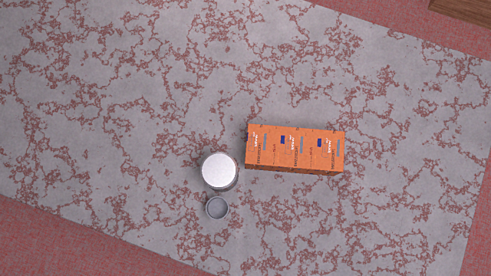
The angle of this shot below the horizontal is 79°.
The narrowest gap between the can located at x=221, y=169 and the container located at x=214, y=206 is 10 mm.
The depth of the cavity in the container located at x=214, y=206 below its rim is 28 mm.
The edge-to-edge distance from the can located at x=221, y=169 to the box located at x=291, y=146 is 16 mm.
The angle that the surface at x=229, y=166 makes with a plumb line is 90°.
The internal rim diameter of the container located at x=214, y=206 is 44 mm.
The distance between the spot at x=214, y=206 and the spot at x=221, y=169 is 128 mm.
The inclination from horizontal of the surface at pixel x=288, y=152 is 0°.
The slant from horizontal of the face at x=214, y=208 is 0°.
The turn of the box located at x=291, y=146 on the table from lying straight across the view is 5°.
